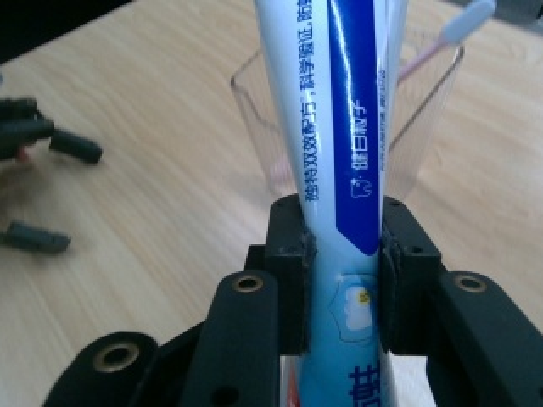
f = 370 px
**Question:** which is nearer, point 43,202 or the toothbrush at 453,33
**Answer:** The toothbrush at 453,33.

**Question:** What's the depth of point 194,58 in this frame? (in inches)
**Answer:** 17.0 in.

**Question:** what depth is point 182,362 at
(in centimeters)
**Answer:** 6.6 cm.

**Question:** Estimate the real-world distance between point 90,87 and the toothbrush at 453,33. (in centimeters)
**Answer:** 38.6 cm.

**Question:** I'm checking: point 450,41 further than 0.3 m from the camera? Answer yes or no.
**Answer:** No.

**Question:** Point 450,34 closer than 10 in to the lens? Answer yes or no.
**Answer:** Yes.

